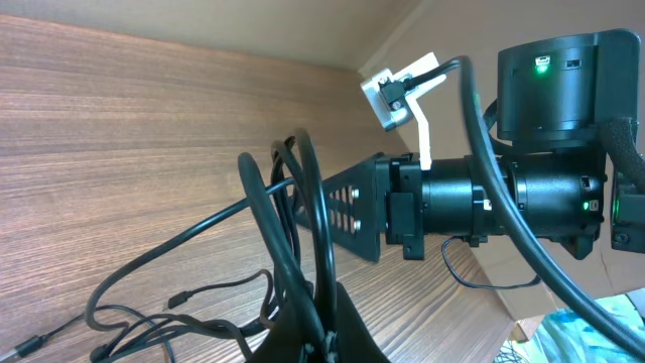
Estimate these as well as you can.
what depth is the spot at x=398, y=298 at
Give it in inches. Roughly is fine. Leave out the unit.
23
i need the depth for the spot at x=217, y=347
Give it in inches. Roughly is fine. Leave out the unit.
15
Verify: the spot at x=508, y=256 has smaller depth from the camera than the spot at x=339, y=212. Return a boolean.
False
